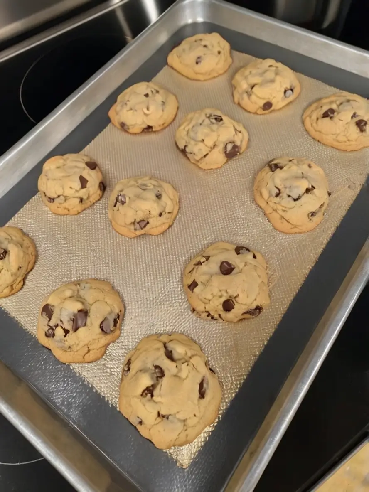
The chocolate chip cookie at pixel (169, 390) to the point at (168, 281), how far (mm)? Roughly 96 millimeters.
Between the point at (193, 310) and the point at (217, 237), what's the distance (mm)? The distance is about 67 millimeters.
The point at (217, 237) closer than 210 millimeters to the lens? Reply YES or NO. NO
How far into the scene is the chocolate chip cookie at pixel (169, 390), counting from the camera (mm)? Around 402 millimeters.
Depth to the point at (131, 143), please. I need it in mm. Maybe 528 millimeters.
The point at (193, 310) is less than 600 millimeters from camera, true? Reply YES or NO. YES
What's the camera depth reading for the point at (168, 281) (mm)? Its depth is about 464 millimeters.
